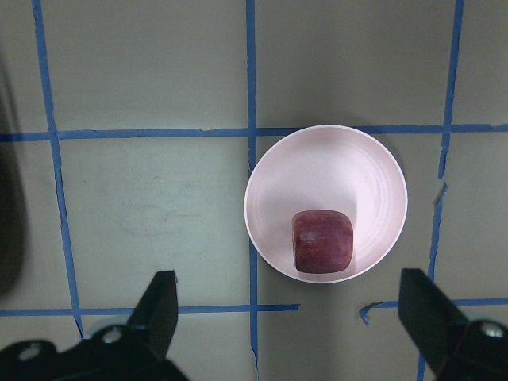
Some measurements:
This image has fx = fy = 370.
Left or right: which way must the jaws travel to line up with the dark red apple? right
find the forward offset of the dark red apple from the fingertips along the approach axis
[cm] 23.7 centimetres
